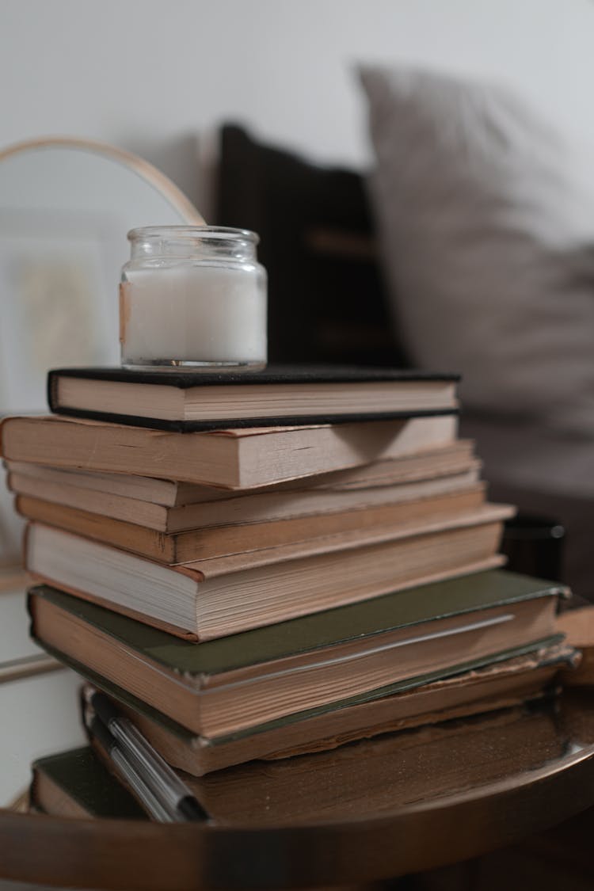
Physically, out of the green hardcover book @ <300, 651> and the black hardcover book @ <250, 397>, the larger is the green hardcover book.
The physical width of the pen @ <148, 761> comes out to 11 mm.
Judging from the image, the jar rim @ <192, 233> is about 57 mm long.
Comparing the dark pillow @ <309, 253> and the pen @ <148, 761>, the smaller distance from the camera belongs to the pen.
